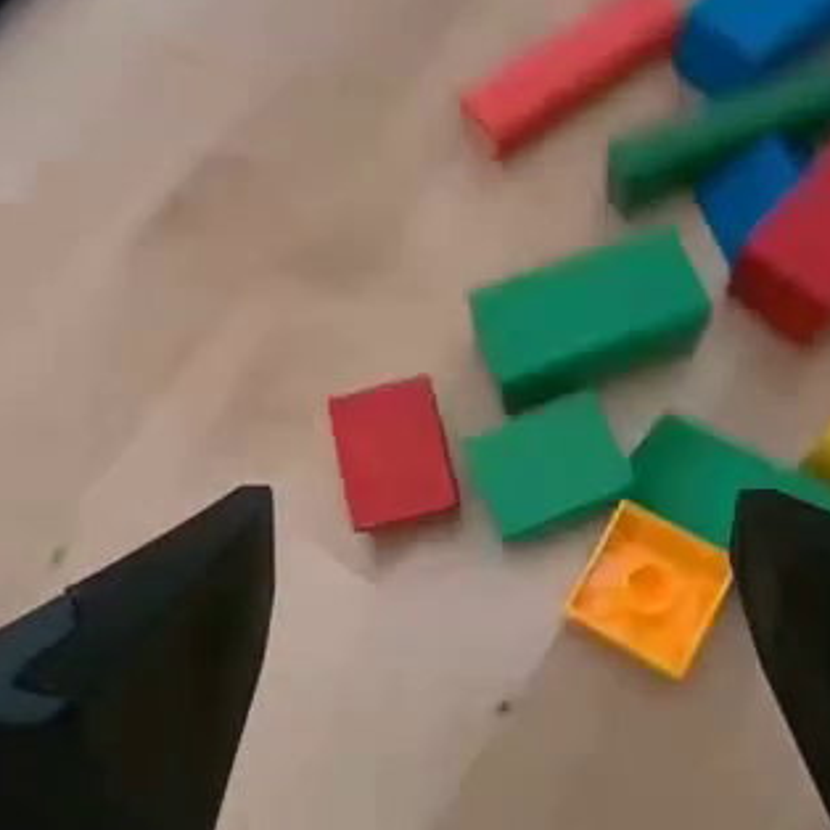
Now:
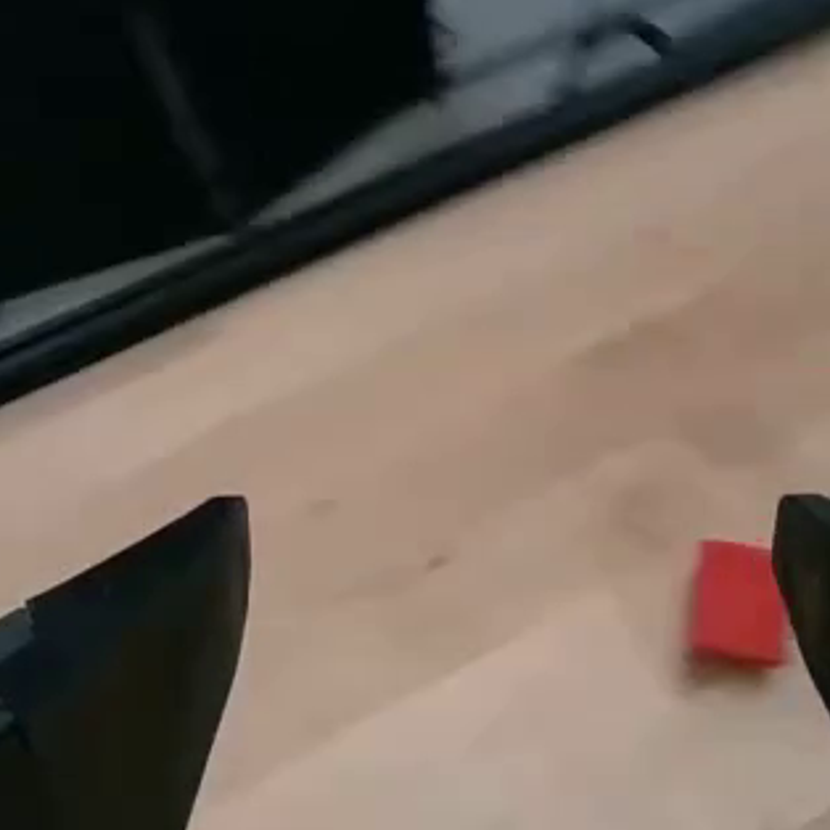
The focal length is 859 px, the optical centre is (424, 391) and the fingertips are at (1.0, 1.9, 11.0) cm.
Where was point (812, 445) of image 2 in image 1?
[425, 227]
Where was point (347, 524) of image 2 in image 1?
out of view
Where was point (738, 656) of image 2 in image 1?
[413, 519]
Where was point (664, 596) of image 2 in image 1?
[324, 477]
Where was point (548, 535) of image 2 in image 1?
[168, 464]
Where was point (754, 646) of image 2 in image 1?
[423, 501]
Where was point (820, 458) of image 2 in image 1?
[437, 241]
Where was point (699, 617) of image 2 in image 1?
[352, 492]
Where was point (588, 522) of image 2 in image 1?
[209, 427]
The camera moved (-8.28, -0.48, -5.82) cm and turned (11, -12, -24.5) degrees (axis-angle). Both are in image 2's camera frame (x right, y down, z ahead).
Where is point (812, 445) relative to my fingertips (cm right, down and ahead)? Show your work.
In image 1: (425, 227)
Lens distortion: small
With the camera's turn undone = (425, 227) rotated by (-11, 12, 24.5) degrees = (636, 441)
Parallax in x = 636 - 812 = -176 px
Pixels from centre = 636 - 424 = 212 px
Depth = (focal length × move right - pixels from centre × move ahead) / parallax = (859 × (-8.28) - 212 × (-5.82)) / (-176) = (-7112.52 - (-1233.84)) / (-176) = -5878.68 / (-176) = 33.4 cm
Right of the camera = (x - centre x) × depth / focal length = (812 - 424) × 33.4 / 859 = 15.1 cm
Down from the camera = (y - centre y) × depth / focal length = (445 - 391) × 33.4 / 859 = 2.1 cm
From the fingertips = (right, down, depth) - fingertips = (15.1, 2.1, 33.4) - (1.0, 1.9, 11.0) = (14.1, 0.2, 22.4) cm
Would the fingertips close on that exact spot? no
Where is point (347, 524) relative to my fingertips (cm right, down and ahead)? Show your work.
In image 1: out of view, so can't triangulate
Depth ≈ 33.8 cm
Right of the camera = (x - centre x) × depth / focal length = (347 - 424) × 33.8 / 859 = -3.0 cm
Down from the camera = (y - centre y) × depth / focal length = (524 - 391) × 33.8 / 859 = 5.2 cm
From the fingertips = (right, down, depth) - fingertips = (-3.0, 5.2, 33.8) - (1.0, 1.9, 11.0) = (-4.0, 3.3, 22.8) cm
Would the fingertips close on that exact spot? no
